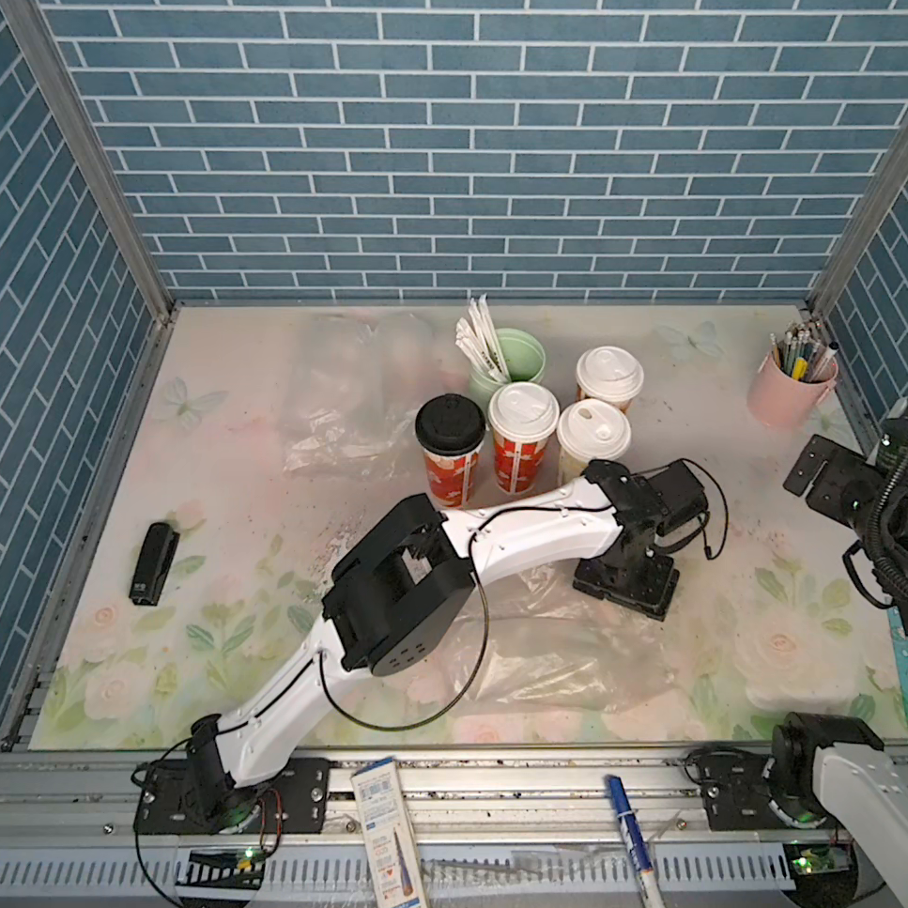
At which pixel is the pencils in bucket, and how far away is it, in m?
(807, 352), 0.966 m
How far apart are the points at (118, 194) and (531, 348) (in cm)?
68.7
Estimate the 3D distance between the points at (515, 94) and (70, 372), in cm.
74.3
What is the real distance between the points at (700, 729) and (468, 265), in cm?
77.4
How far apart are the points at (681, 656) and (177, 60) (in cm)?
101.6
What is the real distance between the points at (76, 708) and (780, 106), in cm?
120.3
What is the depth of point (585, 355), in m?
0.931
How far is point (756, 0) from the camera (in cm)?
87.5
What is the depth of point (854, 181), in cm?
107.4
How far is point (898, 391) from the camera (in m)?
1.063
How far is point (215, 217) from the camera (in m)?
1.128
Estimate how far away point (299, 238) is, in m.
1.161
